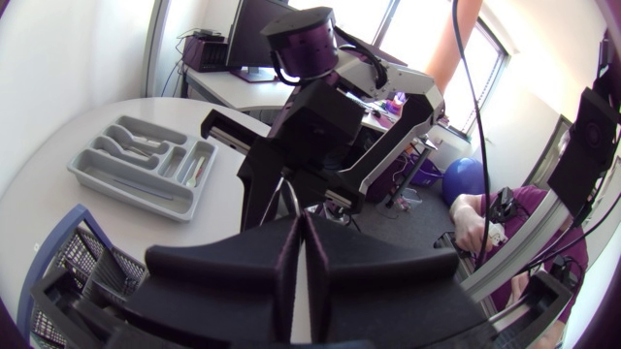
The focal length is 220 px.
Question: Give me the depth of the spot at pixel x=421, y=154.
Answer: 1.70 metres

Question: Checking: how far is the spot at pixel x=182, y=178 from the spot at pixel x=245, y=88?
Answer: 0.83 metres

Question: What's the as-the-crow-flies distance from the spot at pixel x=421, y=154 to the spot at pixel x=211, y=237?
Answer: 1.79 metres

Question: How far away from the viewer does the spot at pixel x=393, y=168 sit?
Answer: 1.67 metres

